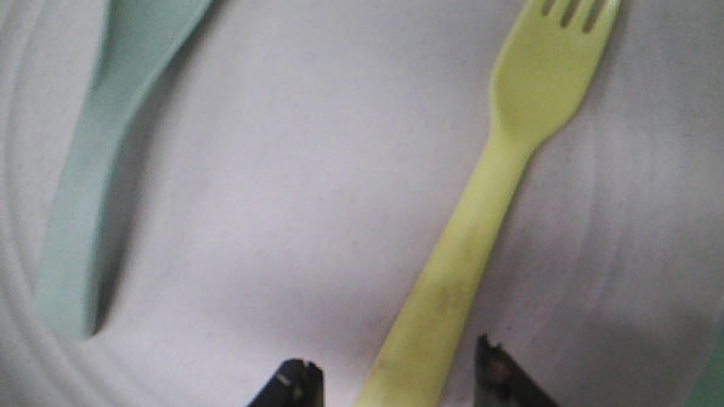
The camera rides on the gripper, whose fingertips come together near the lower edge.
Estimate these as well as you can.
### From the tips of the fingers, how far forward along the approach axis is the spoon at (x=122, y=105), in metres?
0.069 metres

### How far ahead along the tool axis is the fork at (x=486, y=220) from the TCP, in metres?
0.058 metres

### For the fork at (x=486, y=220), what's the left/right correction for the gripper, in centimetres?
Right 2.5 centimetres

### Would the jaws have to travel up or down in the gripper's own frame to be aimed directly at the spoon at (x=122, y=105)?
Up

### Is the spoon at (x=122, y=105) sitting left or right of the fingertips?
Left

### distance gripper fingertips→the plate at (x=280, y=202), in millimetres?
83 millimetres

